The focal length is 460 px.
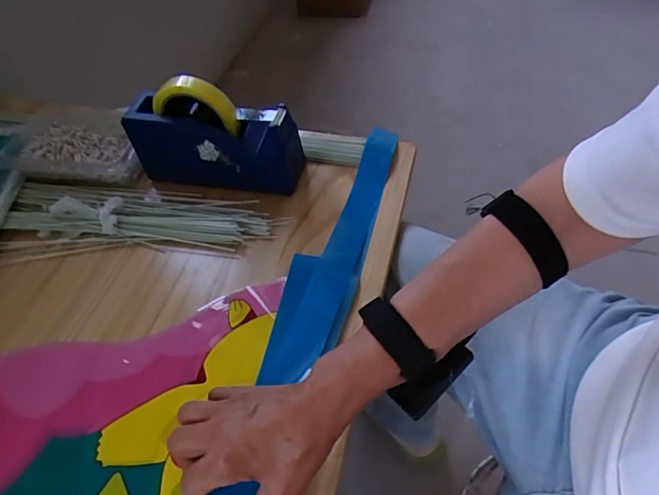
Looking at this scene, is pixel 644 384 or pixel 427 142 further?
pixel 427 142

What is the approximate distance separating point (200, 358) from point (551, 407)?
337 mm

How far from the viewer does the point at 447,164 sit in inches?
54.72

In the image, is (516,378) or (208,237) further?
(208,237)

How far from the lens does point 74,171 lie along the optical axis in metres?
0.599

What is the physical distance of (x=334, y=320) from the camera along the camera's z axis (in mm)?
481

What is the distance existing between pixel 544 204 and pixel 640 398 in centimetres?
14.6

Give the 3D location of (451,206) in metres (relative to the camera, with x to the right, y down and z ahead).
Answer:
(0.357, -0.118, 1.321)

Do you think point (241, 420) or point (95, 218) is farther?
point (95, 218)

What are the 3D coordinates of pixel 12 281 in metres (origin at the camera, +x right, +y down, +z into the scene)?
(-0.371, 0.041, 0.553)

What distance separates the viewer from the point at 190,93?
529 millimetres

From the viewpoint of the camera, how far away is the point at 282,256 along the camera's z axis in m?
0.540

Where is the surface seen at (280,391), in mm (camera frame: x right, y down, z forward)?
(-37, 110, 348)

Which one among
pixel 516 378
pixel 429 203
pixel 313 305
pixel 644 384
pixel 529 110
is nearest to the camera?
pixel 644 384

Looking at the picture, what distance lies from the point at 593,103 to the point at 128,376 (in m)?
1.639

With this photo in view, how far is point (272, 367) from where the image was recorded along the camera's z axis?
0.452 m

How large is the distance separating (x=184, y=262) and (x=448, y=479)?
2.127 ft

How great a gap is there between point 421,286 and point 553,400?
0.188 metres

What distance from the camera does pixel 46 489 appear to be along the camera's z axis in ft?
1.316

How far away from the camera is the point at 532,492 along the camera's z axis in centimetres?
37.5

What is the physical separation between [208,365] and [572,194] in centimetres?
36.1

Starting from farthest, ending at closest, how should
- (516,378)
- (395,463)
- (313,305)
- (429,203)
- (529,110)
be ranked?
(529,110)
(429,203)
(395,463)
(313,305)
(516,378)

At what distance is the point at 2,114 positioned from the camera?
72.2 cm
